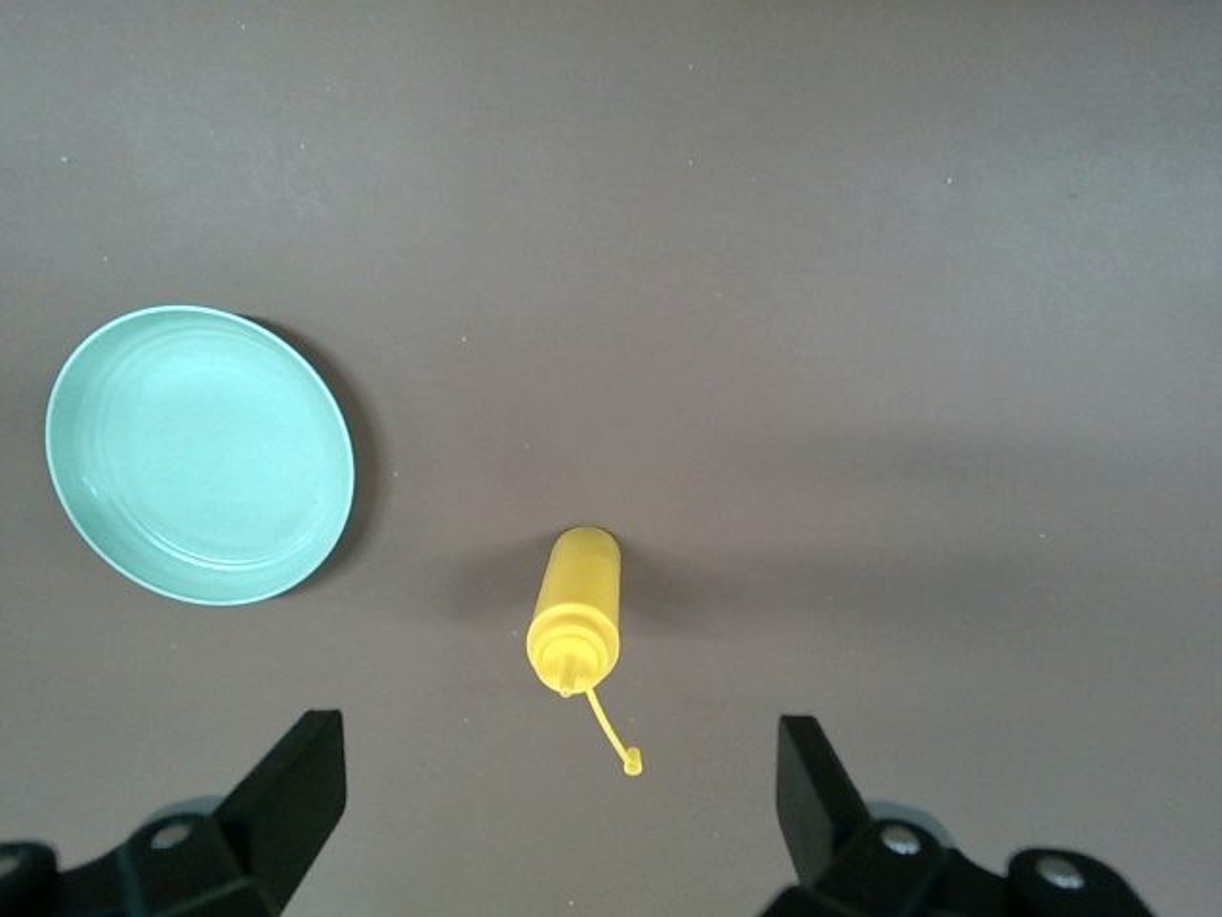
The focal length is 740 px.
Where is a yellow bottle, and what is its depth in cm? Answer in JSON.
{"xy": [575, 629], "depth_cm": 36.7}
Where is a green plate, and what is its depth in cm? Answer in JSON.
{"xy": [201, 447], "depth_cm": 49.1}
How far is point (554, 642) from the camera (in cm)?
36.5
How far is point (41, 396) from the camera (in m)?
0.490
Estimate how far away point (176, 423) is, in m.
0.487
